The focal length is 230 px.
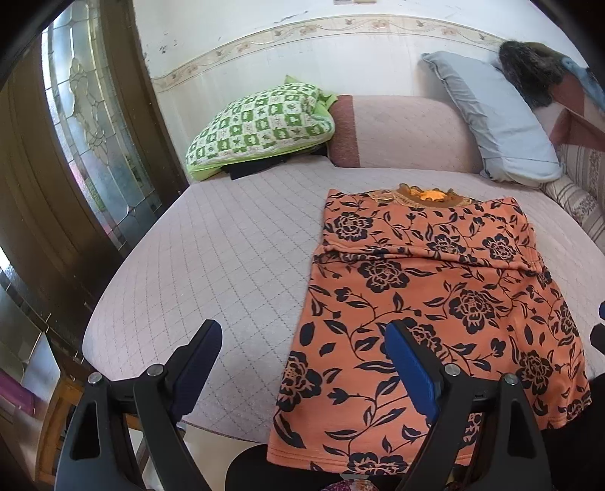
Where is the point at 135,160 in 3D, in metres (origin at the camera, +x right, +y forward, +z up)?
(-0.791, 0.819, 0.468)

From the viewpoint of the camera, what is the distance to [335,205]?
0.46 meters

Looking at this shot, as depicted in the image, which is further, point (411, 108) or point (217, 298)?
point (411, 108)

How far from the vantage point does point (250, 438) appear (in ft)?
0.69

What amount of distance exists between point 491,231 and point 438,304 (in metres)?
0.22

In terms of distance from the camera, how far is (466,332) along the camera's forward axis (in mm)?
228

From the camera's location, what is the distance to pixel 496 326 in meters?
0.21

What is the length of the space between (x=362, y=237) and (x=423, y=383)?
340mm

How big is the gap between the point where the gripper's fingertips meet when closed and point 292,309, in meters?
0.19

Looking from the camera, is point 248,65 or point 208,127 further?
point 248,65

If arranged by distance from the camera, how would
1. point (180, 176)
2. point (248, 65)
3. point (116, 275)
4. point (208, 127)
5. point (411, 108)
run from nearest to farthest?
point (116, 275) < point (411, 108) < point (208, 127) < point (248, 65) < point (180, 176)

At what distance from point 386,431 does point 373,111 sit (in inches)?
31.42

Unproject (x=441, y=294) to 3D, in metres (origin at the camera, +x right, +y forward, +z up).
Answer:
(0.195, 0.279, -0.050)

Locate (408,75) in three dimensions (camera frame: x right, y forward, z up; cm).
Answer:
(43.7, 65.1, 75.5)

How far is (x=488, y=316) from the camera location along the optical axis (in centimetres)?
22.5

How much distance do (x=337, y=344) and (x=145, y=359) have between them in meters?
0.30

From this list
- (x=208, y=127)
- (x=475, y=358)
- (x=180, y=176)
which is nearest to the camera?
(x=475, y=358)

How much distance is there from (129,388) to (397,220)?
44.0cm

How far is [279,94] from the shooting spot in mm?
546

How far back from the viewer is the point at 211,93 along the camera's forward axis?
0.87 metres

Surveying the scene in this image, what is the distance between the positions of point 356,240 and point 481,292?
0.23 m

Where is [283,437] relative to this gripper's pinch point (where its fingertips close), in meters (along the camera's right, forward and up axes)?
(-0.020, 0.065, -0.157)

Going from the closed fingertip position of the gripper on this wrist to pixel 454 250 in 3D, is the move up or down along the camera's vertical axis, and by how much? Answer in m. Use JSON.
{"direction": "up", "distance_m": 0.049}

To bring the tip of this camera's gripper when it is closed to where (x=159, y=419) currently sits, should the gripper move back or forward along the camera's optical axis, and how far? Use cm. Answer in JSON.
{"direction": "back", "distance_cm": 8.5}

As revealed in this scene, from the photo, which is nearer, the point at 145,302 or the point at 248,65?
the point at 145,302

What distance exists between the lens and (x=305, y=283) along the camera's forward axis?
352 mm

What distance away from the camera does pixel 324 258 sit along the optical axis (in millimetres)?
373
